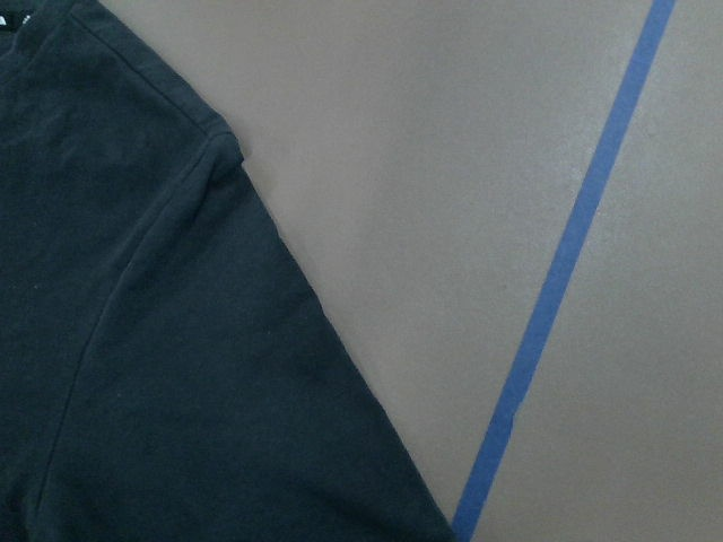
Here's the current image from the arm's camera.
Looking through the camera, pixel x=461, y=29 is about 27 centimeters away.
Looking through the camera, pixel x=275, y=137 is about 27 centimeters away.
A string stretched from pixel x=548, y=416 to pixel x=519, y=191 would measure 10 centimeters.
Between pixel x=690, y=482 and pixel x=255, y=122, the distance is 26 centimeters.
